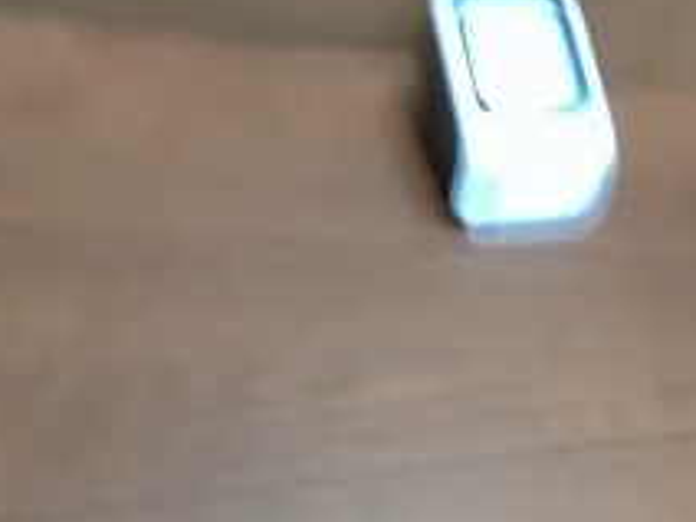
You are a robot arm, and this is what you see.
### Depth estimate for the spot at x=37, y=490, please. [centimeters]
47.4 cm

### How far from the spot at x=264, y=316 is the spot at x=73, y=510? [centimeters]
14.1 cm

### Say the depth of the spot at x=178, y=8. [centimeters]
69.4 cm

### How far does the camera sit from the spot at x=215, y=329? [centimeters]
54.5 cm

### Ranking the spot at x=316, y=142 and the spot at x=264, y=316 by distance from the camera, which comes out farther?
the spot at x=316, y=142

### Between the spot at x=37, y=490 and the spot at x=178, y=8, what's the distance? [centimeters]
34.3 cm

